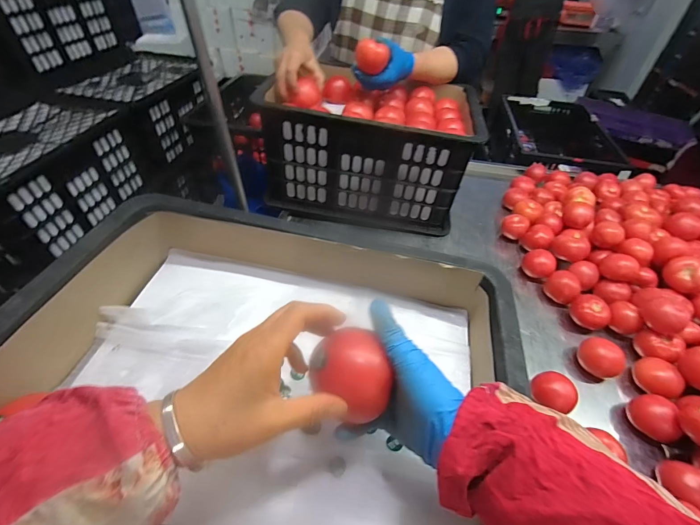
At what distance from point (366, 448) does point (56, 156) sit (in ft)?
3.196

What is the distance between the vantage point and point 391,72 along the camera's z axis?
28.30 inches

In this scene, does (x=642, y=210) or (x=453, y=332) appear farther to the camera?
(x=642, y=210)

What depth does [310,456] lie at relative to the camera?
1.064 feet

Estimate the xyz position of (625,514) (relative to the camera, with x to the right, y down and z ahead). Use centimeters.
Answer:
(15.3, 13.9, 18.0)

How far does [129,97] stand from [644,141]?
2180 mm

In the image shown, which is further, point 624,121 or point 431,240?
point 624,121

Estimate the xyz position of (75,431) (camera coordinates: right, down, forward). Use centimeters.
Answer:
(-15.5, 9.6, 19.8)

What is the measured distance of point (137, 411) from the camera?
0.215 meters

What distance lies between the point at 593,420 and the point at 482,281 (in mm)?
404

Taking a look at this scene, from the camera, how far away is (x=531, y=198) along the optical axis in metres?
0.872

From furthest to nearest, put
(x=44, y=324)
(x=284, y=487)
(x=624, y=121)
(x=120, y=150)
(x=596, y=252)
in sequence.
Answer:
(x=624, y=121), (x=120, y=150), (x=596, y=252), (x=44, y=324), (x=284, y=487)

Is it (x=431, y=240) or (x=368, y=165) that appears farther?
(x=431, y=240)

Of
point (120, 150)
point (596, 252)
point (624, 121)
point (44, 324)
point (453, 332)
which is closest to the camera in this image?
point (44, 324)

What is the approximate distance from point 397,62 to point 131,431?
2.552ft

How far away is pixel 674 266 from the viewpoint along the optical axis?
0.660 meters

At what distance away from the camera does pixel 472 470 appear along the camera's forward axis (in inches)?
8.56

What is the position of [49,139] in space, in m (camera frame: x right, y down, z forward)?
(-0.736, -0.303, 0.853)

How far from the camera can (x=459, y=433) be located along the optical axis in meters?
0.225

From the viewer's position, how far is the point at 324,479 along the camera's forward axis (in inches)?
12.36

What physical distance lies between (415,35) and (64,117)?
0.944m

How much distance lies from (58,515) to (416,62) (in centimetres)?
89.4

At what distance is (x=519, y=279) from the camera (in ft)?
2.406
